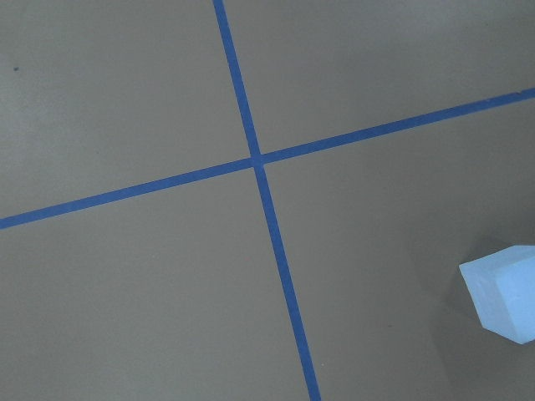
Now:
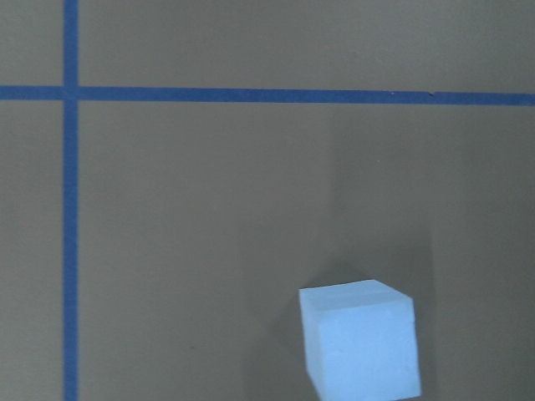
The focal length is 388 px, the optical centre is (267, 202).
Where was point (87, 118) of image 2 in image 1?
[273, 175]
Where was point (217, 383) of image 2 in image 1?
[414, 352]
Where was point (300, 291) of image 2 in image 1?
[460, 266]
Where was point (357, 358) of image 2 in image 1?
[533, 298]
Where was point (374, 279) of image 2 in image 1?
[515, 245]
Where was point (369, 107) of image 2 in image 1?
[473, 114]
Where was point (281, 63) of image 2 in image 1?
[398, 100]
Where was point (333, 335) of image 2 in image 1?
[509, 284]
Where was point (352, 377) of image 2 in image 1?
[533, 312]
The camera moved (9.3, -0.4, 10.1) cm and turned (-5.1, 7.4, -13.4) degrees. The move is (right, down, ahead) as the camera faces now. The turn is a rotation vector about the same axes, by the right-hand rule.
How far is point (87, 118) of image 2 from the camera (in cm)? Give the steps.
In image 1: (273, 175)
Lens distortion: small
Corrected for the turn = (273, 175) rotated by (5.1, -7.4, 13.4) degrees = (233, 136)
Disparity in x = 233 - 87 = 146 px
Pixels from centre = 233 - 267 = -34 px
Depth = (focal length * move right - pixels from centre * move ahead) / disparity = (388 * 9.3 - (-34) * 10.1) / 146 = (3608.4 - (-343.4)) / 146 = 3951.8 / 146 = 27.1 cm
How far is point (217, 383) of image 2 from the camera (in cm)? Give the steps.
In image 1: (414, 352)
Lens distortion: small
Corrected for the turn = (414, 352) rotated by (5.1, -7.4, 13.4) degrees = (324, 332)
Disparity in x = 324 - 217 = 107 px
Pixels from centre = 324 - 267 = 57 px
Depth = (focal length * move right - pixels from centre * move ahead) / disparity = (388 * 9.3 - 57 * 10.1) / 107 = (3608.4 - 575.7) / 107 = 3032.7 / 107 = 28.3 cm
